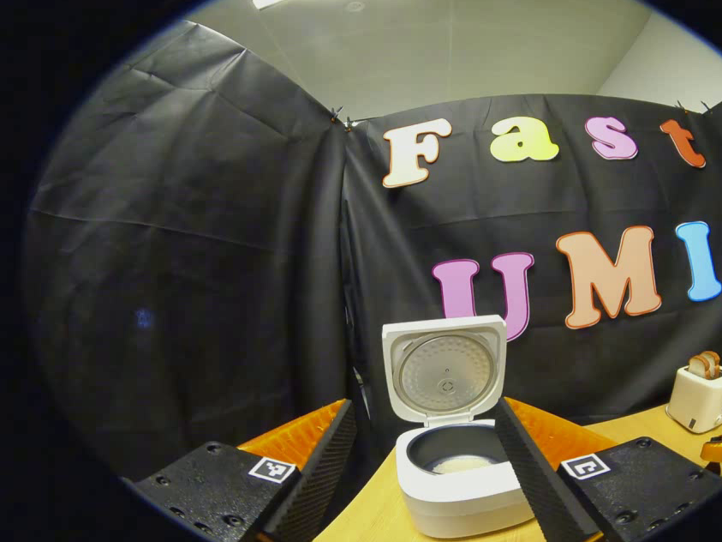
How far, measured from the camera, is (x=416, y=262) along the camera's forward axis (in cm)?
85.7

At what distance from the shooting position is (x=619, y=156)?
0.493 m

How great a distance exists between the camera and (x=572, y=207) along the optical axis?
587mm

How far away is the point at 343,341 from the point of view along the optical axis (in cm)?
82.2

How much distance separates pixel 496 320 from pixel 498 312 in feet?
0.998

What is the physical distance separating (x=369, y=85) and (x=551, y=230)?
1.160 metres

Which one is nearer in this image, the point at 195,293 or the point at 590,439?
the point at 590,439

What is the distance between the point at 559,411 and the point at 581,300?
0.390 metres

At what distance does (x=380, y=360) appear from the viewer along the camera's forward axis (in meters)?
0.827

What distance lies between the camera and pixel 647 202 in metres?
0.439

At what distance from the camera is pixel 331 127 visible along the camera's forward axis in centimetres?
100.6

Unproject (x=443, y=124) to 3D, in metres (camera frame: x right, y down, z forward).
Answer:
(0.275, -0.633, 0.866)

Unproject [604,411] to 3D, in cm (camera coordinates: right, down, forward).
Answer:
(68.2, 48.3, 46.0)

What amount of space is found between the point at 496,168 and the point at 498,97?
1.338ft

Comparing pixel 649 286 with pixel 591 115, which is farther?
pixel 591 115

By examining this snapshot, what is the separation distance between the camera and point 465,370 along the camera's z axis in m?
0.453

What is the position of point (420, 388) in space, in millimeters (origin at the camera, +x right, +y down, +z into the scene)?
(105, 256, 472)

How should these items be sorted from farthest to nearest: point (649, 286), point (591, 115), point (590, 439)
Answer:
point (591, 115) → point (649, 286) → point (590, 439)

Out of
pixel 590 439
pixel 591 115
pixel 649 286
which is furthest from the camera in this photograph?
pixel 591 115

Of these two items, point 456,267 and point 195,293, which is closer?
point 195,293

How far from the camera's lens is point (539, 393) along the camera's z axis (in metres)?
0.587

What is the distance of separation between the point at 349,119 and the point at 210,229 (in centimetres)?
99.6

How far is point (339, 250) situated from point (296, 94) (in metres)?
0.671
